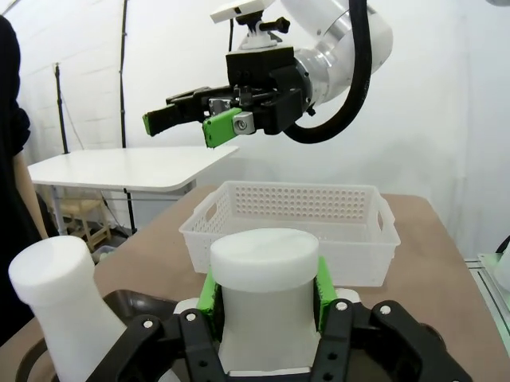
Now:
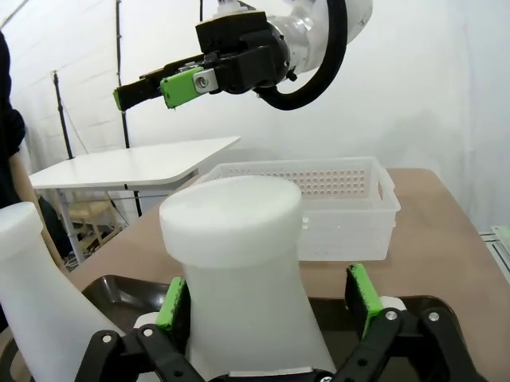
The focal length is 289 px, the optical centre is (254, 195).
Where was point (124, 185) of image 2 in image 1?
[123, 189]
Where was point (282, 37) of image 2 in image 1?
[307, 74]
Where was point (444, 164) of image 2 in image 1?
[435, 187]
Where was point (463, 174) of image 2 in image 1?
[453, 198]
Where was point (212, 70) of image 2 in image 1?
[251, 114]
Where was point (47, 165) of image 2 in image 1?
[41, 158]
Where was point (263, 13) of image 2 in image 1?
[291, 48]
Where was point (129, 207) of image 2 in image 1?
[120, 206]
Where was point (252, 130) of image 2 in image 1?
[250, 141]
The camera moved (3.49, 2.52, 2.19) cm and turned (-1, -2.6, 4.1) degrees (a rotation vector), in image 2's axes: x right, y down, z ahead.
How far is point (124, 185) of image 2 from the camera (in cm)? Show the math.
Match in image 1: (123, 189)
Lens distortion: too large to triangulate
Depth: about 88.5 cm
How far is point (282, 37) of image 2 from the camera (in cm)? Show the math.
Match in image 1: (307, 74)
Lens distortion: too large to triangulate
Depth: about 29.5 cm
